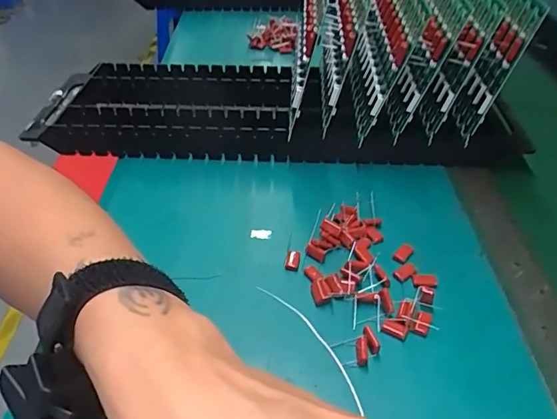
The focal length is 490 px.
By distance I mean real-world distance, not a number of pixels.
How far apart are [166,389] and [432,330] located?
0.188 m

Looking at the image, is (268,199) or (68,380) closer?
(68,380)

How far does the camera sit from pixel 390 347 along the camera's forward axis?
29.9 centimetres

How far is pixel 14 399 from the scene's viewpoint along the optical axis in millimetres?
235

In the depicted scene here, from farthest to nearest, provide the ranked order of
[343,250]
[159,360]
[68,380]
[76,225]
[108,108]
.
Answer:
1. [108,108]
2. [343,250]
3. [76,225]
4. [68,380]
5. [159,360]

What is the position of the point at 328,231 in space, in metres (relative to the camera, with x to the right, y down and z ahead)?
(0.037, 0.016, 0.360)

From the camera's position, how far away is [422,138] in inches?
16.86

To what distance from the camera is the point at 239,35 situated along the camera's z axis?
678 mm

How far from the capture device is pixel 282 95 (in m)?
0.484

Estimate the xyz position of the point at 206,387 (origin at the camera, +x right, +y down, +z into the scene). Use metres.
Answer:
(-0.026, 0.064, 0.176)

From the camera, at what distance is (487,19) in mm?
391

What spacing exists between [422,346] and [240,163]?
233 millimetres

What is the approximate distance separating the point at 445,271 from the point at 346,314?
0.258ft

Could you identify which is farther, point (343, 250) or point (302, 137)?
point (302, 137)

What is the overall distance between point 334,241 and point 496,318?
11.9 cm

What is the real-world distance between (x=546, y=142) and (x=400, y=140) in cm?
17.0

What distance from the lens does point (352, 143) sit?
0.432 m

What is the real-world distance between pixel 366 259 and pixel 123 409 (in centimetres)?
21.2

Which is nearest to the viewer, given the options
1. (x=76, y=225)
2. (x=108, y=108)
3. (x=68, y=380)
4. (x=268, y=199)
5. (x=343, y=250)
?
(x=68, y=380)

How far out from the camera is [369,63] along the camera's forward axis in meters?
0.457

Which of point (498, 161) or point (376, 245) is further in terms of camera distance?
point (498, 161)

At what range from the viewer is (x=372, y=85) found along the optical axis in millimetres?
426

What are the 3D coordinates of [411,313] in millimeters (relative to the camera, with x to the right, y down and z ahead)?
(84, 66, 308)
